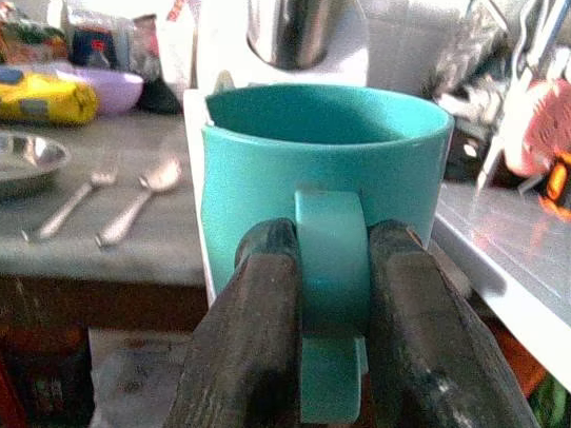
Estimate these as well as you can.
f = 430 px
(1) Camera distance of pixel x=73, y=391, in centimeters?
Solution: It's 97.8 centimeters away.
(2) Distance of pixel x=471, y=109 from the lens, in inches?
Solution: 30.7 inches.
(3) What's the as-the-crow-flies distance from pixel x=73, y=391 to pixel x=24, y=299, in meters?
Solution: They're about 0.755 meters apart.
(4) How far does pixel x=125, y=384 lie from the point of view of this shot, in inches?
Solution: 31.5 inches, roughly.
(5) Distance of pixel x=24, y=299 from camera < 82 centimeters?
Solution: yep
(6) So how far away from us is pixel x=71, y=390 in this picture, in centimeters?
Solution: 97.5 centimeters.
